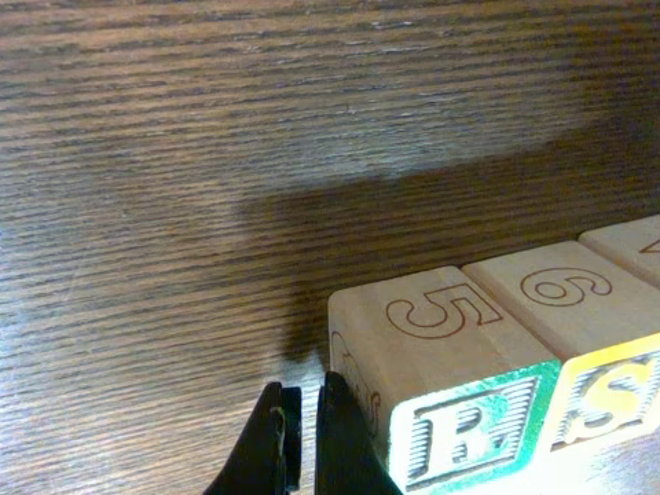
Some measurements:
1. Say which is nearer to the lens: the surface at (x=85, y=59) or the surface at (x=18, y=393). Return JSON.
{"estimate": "surface at (x=85, y=59)"}
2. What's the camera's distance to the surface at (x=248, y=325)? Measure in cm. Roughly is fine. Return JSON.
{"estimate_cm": 9}
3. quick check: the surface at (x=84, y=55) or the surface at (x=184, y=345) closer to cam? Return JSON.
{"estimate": "surface at (x=84, y=55)"}
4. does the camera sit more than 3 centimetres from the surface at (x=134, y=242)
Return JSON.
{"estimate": true}
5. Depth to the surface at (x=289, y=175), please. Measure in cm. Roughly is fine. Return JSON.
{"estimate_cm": 8}
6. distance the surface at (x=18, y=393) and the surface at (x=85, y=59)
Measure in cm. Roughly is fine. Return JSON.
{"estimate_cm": 6}
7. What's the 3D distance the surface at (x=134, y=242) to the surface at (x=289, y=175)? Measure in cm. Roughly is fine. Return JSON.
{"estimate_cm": 3}
